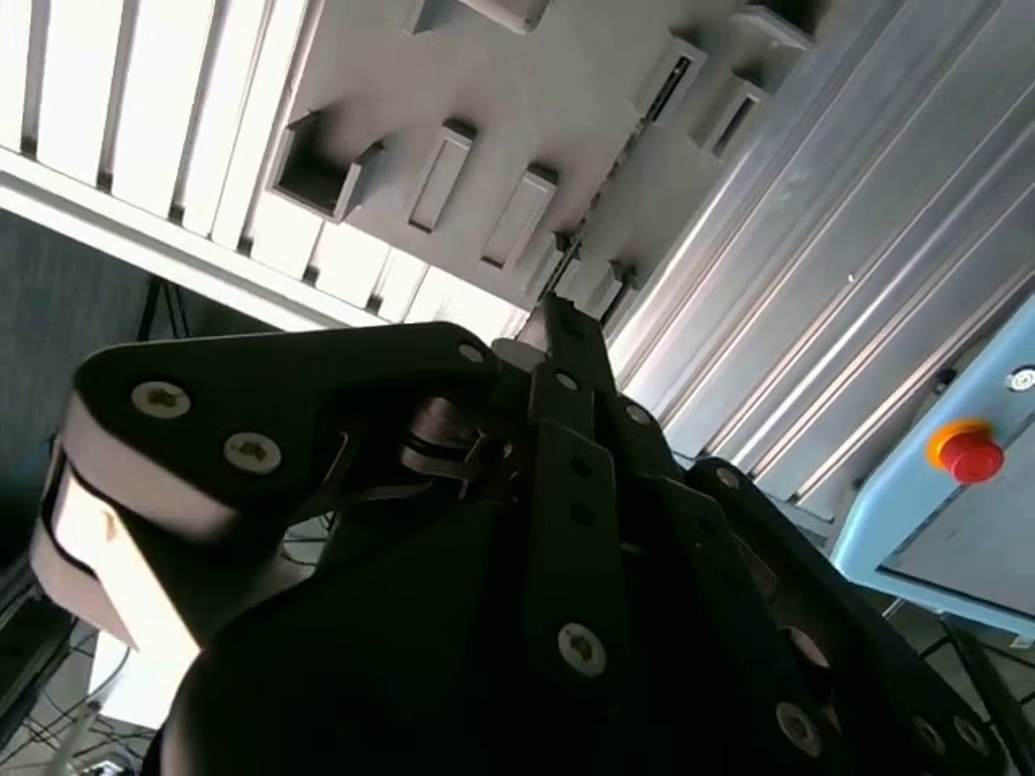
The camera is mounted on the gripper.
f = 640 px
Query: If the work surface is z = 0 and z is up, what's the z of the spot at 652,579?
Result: 27.9 centimeters
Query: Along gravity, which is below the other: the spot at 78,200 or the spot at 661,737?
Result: The spot at 78,200
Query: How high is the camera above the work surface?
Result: 34.2 centimeters
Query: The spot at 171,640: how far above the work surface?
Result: 30.1 centimeters
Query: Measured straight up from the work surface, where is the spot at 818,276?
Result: 0.0 centimeters
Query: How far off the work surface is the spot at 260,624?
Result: 30.4 centimeters
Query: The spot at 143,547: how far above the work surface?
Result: 29.4 centimeters
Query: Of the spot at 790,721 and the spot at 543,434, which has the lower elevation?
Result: The spot at 543,434
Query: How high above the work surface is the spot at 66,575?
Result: 28.6 centimeters
